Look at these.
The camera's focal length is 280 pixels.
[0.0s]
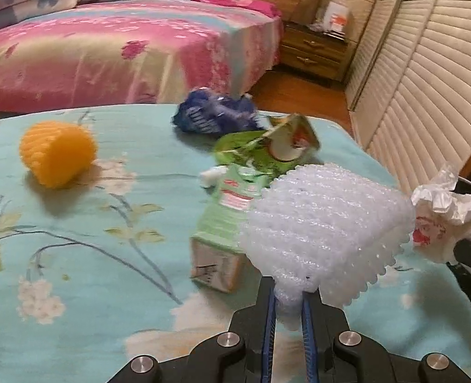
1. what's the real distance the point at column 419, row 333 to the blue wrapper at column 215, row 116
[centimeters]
Approx. 31.3 cm.
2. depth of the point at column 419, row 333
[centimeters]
Approx. 19.2 cm.
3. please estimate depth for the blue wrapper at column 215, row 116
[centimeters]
Approx. 33.4 cm.
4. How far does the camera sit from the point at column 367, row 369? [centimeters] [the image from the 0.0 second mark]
Approx. 5.7 cm.
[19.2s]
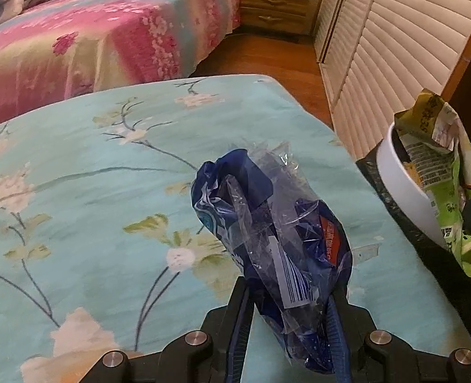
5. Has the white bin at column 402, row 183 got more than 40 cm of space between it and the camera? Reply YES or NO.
NO.
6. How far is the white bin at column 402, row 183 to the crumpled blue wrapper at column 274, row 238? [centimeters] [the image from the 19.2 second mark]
Approx. 17.1 cm.
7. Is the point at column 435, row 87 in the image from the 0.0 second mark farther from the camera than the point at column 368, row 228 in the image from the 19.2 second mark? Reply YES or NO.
YES.
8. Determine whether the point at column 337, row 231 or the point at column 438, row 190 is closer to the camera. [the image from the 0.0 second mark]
The point at column 337, row 231.
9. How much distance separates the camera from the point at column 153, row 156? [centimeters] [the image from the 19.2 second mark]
Approx. 24.4 cm.
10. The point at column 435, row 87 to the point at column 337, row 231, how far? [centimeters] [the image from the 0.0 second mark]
Approx. 89.7 cm.
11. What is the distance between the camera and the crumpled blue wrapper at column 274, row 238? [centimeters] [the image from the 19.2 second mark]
Approx. 10.2 cm.
